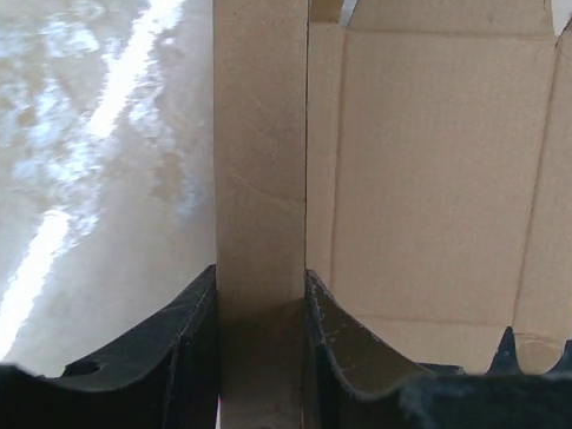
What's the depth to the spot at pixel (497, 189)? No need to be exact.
It's roughly 18 centimetres from the lens.
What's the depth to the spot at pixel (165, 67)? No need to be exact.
It's roughly 19 centimetres from the lens.
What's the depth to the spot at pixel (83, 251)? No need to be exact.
It's roughly 20 centimetres from the lens.
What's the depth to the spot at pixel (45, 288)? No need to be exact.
It's roughly 20 centimetres from the lens.
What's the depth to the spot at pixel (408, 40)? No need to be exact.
It's roughly 17 centimetres from the lens.
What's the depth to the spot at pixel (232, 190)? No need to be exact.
It's roughly 11 centimetres from the lens.
